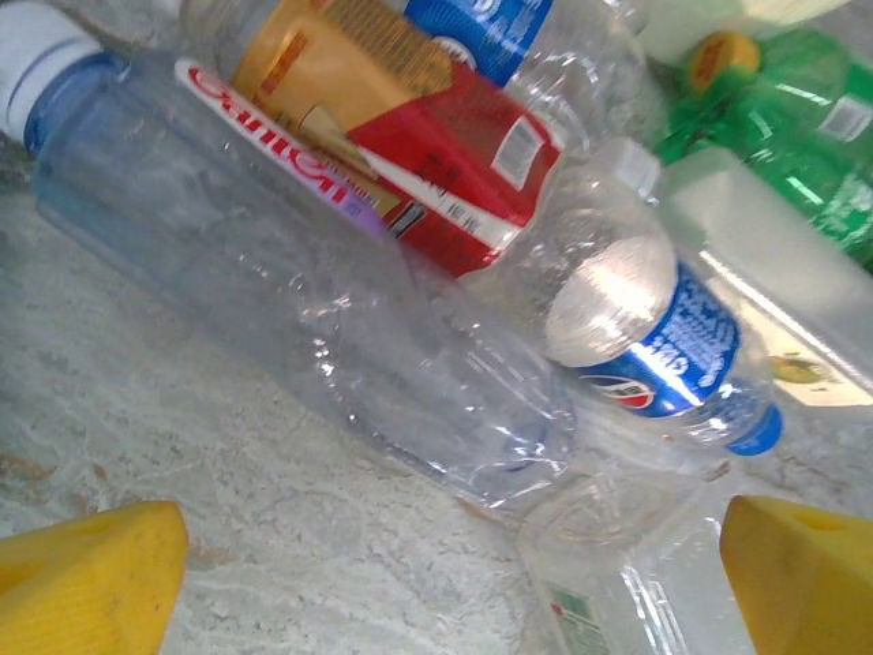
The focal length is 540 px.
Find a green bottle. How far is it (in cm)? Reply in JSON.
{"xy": [786, 101], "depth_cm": 24.5}
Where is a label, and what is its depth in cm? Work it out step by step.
Position in the image: (669, 374)
Edge pixels: (622, 404), (720, 303)
Apparent size = sqrt((720 - 622)**2 + (404 - 303)**2) = 141 px
Real size ~ 5.0 cm
Distance = focal length * real size / apparent size = 540 * 5.0 / 141 = 19.1 cm
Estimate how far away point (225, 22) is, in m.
0.150
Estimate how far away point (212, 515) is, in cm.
15.8
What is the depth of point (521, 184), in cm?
15.7
